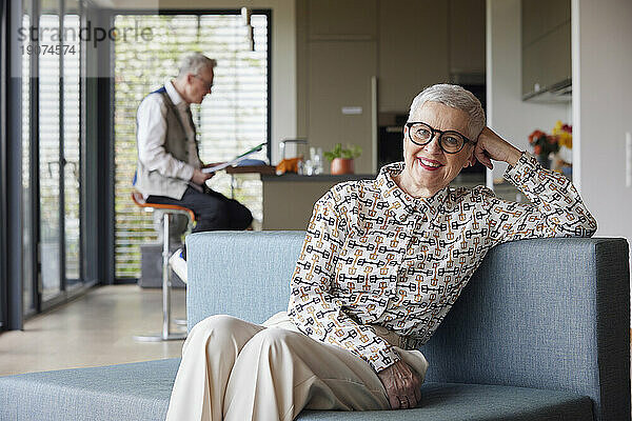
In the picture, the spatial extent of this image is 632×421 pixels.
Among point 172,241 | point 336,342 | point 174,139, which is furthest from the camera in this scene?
point 172,241

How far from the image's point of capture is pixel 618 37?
5215mm

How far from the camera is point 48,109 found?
6.77m

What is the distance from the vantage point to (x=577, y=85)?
5.24 m

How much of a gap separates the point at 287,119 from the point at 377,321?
6.34 metres

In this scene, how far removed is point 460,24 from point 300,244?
6.22 m

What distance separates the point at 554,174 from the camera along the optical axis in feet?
7.32

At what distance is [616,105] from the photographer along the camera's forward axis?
521 cm

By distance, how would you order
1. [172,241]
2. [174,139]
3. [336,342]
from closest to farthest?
[336,342] → [174,139] → [172,241]

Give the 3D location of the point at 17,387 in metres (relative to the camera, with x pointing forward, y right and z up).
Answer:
(2.19, -0.72, -0.43)

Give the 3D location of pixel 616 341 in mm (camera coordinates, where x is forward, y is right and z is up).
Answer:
(2123, 704, -307)

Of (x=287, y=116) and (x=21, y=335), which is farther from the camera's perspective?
(x=287, y=116)

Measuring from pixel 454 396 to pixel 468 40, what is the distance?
6.57m

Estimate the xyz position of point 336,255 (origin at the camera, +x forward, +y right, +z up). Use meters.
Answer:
(2.15, 0.05, -0.11)

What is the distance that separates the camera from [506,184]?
698cm

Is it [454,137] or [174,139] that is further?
[174,139]

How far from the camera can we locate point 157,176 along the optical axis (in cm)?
469

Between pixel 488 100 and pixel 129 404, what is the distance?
5.80 meters

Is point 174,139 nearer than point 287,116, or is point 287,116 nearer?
point 174,139

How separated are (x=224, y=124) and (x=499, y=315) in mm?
6552

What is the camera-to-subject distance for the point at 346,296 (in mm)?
2137

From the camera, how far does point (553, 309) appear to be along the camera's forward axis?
210 cm

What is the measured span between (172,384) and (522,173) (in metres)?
0.99
